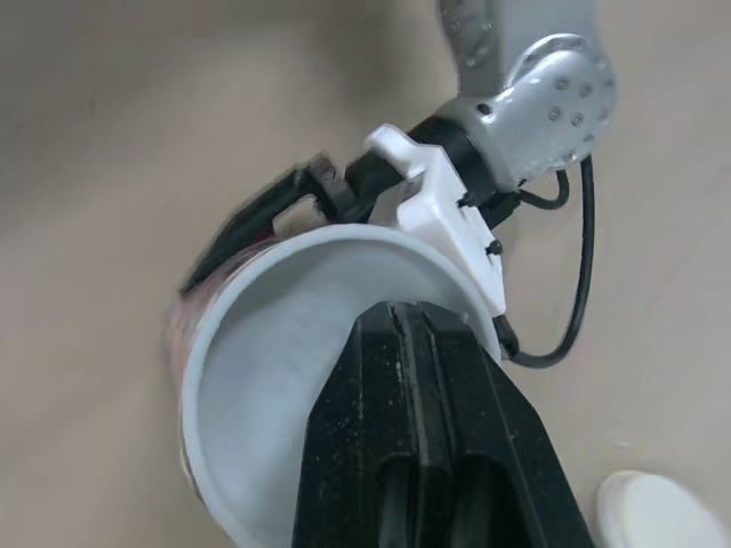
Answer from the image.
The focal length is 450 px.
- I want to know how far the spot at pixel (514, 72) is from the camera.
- 179 millimeters
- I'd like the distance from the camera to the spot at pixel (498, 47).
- 177 millimeters
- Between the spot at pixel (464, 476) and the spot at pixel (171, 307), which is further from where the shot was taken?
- the spot at pixel (171, 307)
